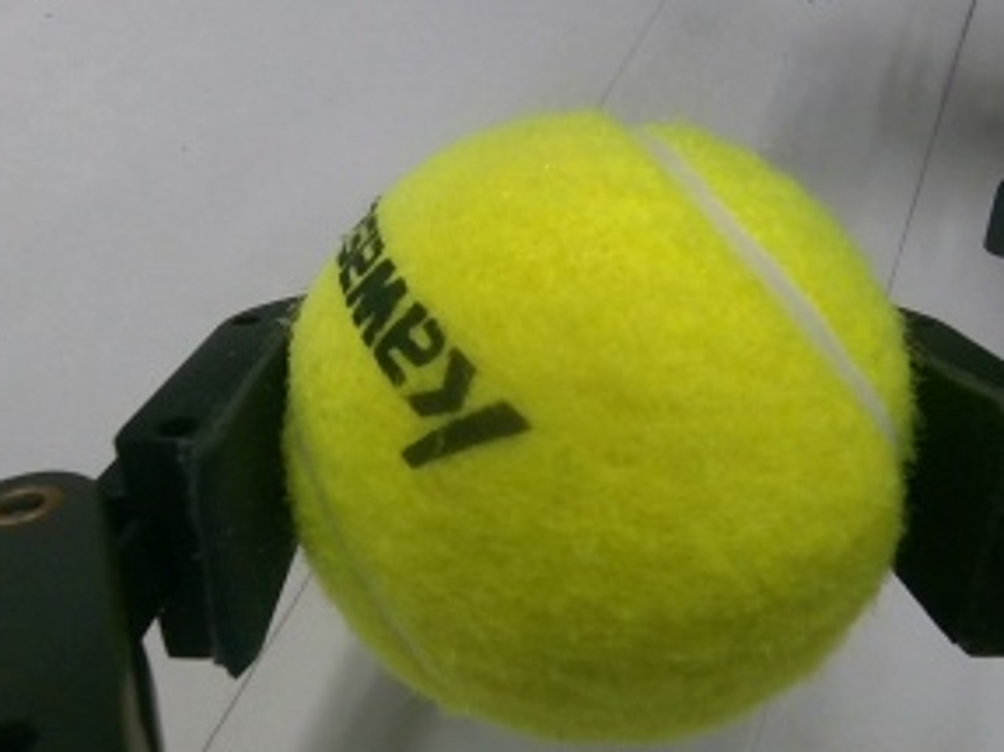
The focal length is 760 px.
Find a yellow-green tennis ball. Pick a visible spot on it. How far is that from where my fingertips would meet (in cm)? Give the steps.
Where the fingertips would meet: pixel (558, 384), depth ≈ 10.8 cm
Yellow-green tennis ball: pixel (599, 428), depth ≈ 5.0 cm
Ahead = object depth − fingertip depth = 5.0 − 10.8 = -5.8 cm
Right of the fingertips ≈ 0.0 cm
Down from the fingertips ≈ 0.5 cm
Distance = √(ahead² + right² + down²) = √((-5.8)² + 0.0² + 0.5²) = 5.8 cm
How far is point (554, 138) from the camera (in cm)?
6.0
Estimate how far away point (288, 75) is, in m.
0.202
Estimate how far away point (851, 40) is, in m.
0.250
